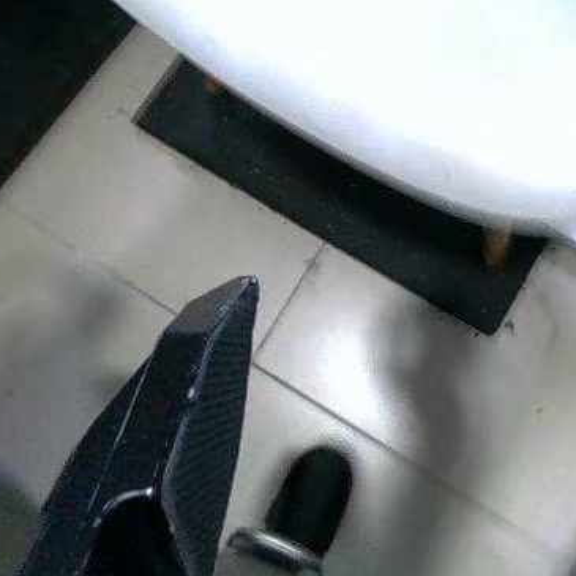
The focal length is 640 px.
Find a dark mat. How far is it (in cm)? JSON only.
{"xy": [349, 216], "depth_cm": 64.2}
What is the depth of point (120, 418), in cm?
7.7
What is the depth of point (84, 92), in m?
0.694
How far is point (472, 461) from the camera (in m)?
0.648
